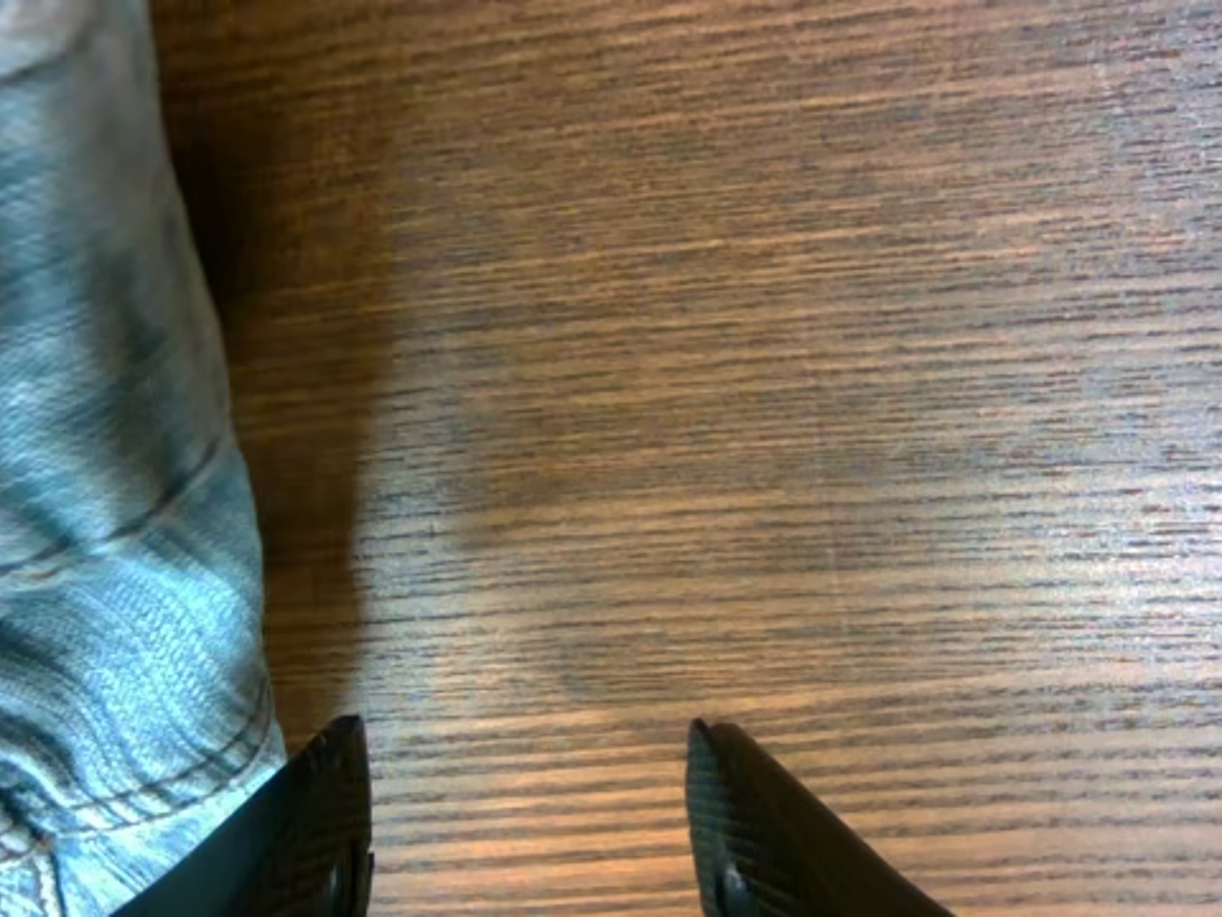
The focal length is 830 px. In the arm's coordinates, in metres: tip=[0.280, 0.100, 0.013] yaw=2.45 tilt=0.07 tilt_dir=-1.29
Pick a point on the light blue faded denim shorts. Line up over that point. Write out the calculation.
Light blue faded denim shorts: at (8, 737)
Going straight down, the gripper lands at: (558, 626)
Offset right in the picture ≈ -0.058 m
Offset up in the picture ≈ 0.006 m (as if seen from straight overhead; perspective puts the point's pixel below the landing spot)
Picture right, in the arm's axes = (cos(yaw), sin(yaw)) = (cos(2.45), sin(2.45)) = (-0.770, 0.638)
Picture up, in the arm's axes = (-sin(yaw), cos(yaw)) = (-0.638, -0.770)
Move = offset right * picture right + offset up * picture up = -0.058 * (-0.770, 0.638) + 0.006 * (-0.638, -0.770) = (0.041, -0.042) m
Goal = tip + move = (0.280, 0.100) + (0.041, -0.042) = (0.321, 0.058) m
Distance to move = sqrt(0.041^2 + (-0.042)^2) = 0.059 m
Lined up before moving (within 0.02 m)? 0.059 >= 0.02, so no
